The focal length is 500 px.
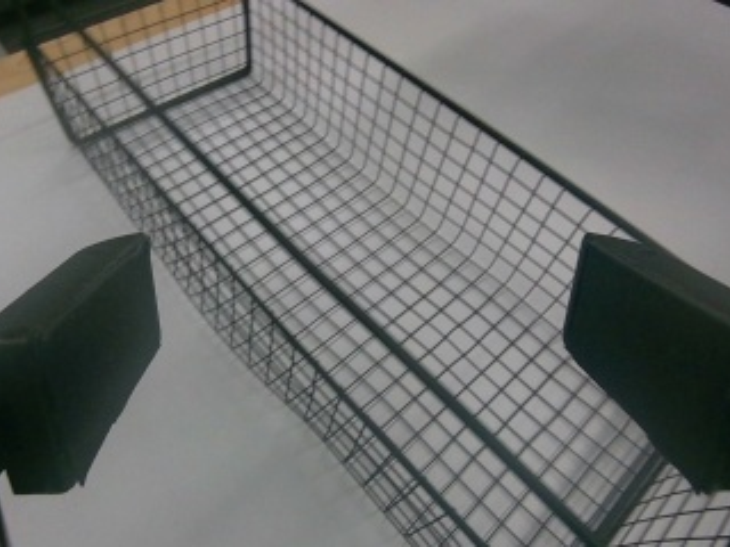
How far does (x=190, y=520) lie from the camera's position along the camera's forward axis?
0.206m

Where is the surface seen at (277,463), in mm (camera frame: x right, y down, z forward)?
(-41, 88, 225)

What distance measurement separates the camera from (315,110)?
365 millimetres

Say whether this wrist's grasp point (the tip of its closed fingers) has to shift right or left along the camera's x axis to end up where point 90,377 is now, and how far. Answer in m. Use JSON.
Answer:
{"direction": "left", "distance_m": 0.037}

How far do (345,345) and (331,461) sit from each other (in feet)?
0.194

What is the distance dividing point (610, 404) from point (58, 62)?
0.447 metres

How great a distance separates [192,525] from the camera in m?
0.206

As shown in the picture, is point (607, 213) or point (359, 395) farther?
point (359, 395)

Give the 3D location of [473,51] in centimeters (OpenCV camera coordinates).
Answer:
(9.3, -19.4, 43.7)

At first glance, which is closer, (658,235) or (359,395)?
(359,395)

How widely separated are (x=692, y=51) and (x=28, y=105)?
1.865 feet

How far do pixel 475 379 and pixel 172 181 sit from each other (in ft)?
0.716

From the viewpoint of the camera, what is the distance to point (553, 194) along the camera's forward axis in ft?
1.140

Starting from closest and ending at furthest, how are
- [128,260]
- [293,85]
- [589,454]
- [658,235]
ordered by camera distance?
[128,260], [589,454], [658,235], [293,85]

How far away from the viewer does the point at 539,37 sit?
46.3 centimetres

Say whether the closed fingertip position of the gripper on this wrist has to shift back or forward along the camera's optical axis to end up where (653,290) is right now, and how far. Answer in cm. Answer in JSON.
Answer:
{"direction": "back", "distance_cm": 2.9}

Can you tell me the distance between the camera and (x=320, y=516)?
0.215 m

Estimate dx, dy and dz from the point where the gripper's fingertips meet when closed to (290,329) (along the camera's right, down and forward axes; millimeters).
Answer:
(-37, 34, 154)

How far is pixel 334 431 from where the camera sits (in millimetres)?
232

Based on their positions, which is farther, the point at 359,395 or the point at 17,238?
the point at 17,238

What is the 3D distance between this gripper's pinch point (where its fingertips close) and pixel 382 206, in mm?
216

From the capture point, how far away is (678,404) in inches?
2.94

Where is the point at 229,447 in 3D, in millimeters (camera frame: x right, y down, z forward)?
(-63, 81, 225)

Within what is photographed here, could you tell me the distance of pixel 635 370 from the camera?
8.3 cm

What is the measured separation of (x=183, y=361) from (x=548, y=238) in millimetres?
232

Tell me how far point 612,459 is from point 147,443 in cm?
22.1

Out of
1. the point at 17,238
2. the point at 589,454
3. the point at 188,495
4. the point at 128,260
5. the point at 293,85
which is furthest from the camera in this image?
the point at 293,85
